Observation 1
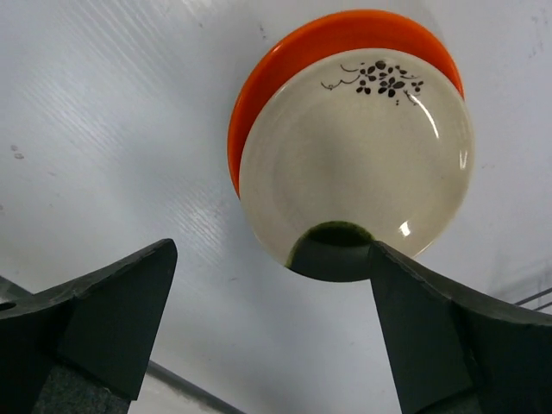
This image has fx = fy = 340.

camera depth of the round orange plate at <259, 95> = 18.1 cm
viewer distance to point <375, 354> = 34.1 cm
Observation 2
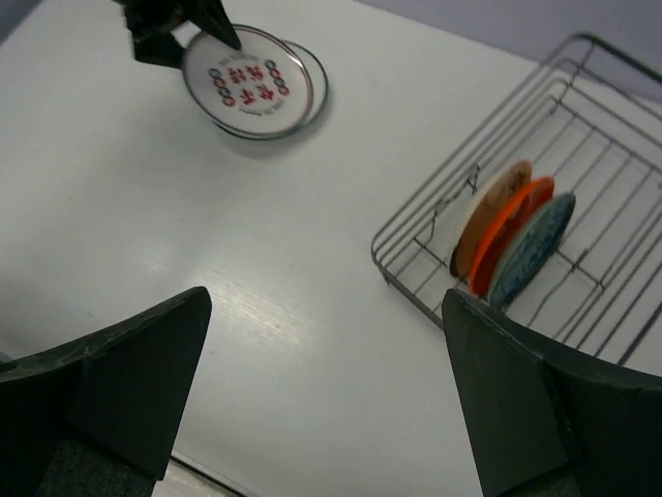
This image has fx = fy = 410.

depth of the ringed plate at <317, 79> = 58.4 cm
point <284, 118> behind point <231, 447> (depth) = 11.9 cm
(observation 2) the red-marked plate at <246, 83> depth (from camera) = 56.3 cm
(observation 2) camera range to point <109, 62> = 61.7 cm
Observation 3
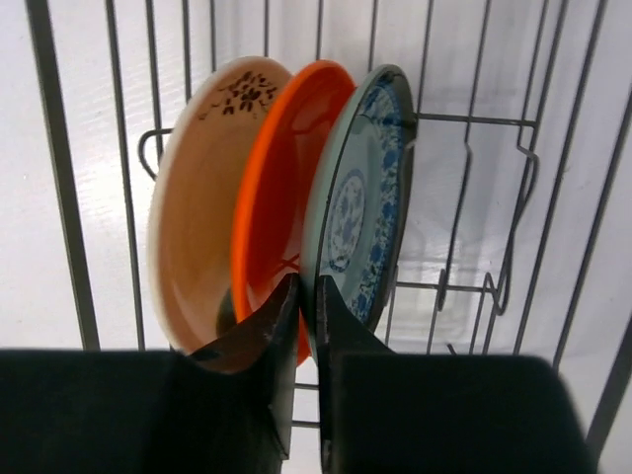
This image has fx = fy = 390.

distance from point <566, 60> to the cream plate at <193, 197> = 23.2 cm
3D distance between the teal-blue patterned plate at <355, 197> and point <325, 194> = 5.9 cm
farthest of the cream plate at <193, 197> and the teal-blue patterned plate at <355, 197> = the teal-blue patterned plate
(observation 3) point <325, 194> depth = 14.0 cm
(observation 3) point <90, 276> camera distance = 29.2 cm
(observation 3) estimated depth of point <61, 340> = 31.2 cm
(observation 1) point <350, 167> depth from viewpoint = 22.7 cm
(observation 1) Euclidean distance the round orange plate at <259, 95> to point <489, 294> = 30.0 cm
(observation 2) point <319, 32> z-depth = 63.2 cm
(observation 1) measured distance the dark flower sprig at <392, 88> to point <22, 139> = 21.7 cm
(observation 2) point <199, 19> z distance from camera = 43.3 cm
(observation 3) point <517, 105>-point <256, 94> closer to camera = point <256, 94>
